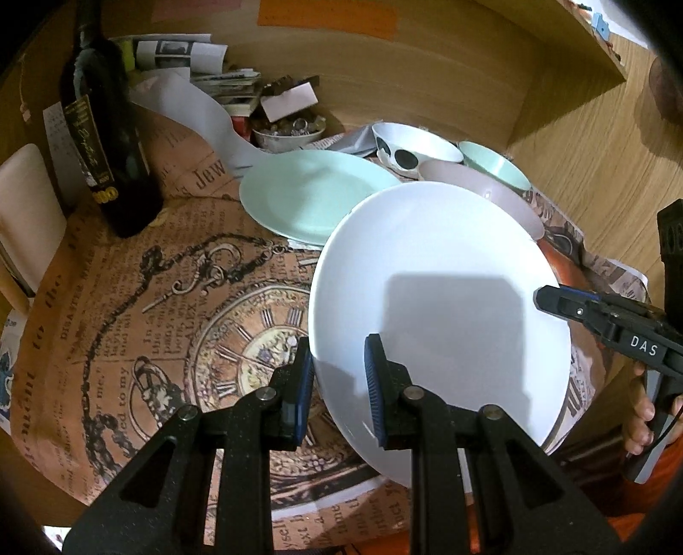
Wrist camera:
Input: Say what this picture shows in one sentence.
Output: Black gripper jaws reach toward a white plate tilted up over a table with other dishes and a dark bottle on it.
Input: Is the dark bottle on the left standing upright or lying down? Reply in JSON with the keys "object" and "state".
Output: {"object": "dark bottle", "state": "upright"}
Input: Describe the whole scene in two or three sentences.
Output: A wooden corner holds a table covered with brown paper printed with a clock, chains and lettering. Plates and bowls in white, pale green and other light colours sit on it, with a dark bottle on the left and a pile of papers and small items at the back. Black gripper jaws are in the foreground, and a hand on the right holds another black device that touches the large white plate.
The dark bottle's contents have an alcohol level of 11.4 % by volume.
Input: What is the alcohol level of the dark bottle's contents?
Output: 11.4 % by volume
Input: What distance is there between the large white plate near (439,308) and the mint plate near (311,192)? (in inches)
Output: 7.4 inches
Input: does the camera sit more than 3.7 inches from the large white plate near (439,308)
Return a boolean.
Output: true
